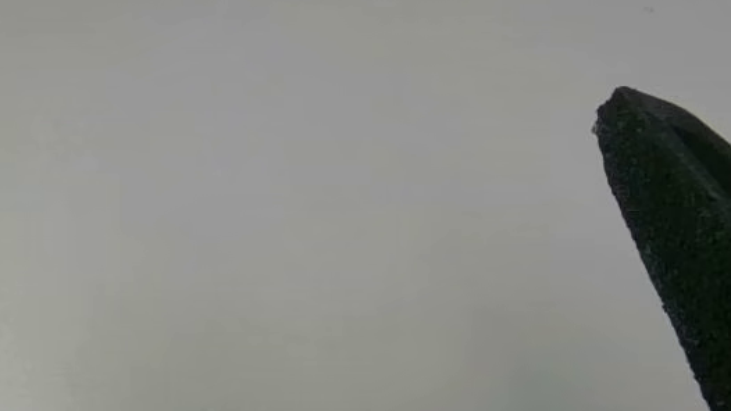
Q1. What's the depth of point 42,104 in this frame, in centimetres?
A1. The depth is 31.1 cm.

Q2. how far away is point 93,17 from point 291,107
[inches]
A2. roughly 3.9 in

